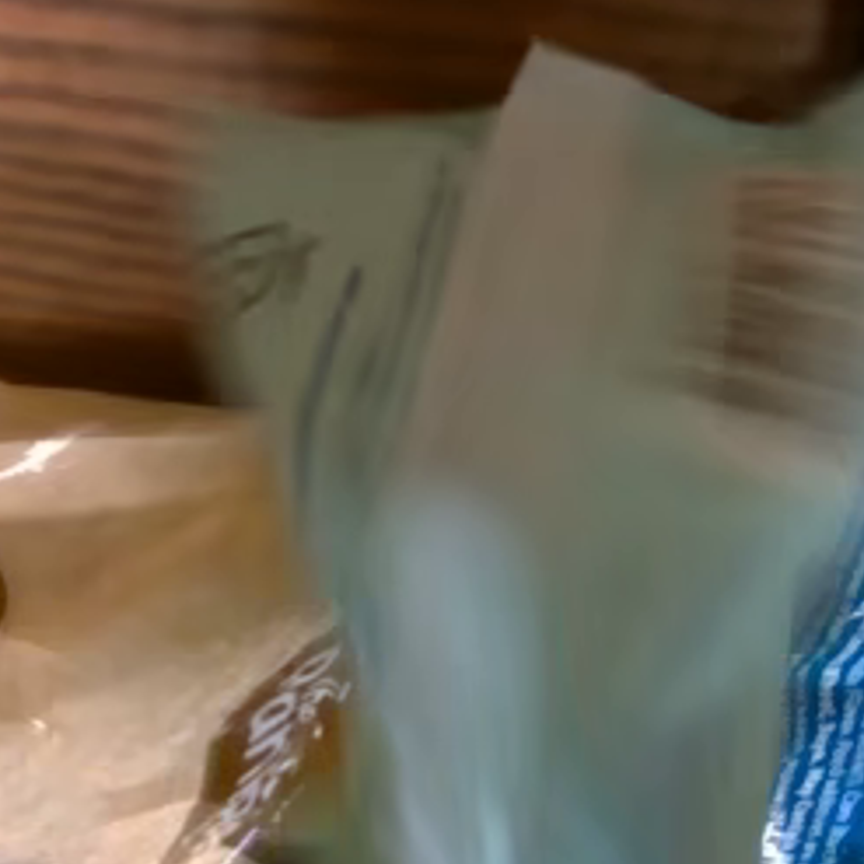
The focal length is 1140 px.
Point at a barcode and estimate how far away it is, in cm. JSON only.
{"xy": [785, 365], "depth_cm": 10.6}
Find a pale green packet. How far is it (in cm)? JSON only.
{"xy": [606, 309], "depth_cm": 10.5}
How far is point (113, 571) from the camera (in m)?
0.128
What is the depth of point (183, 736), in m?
0.133
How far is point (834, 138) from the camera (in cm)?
10.7
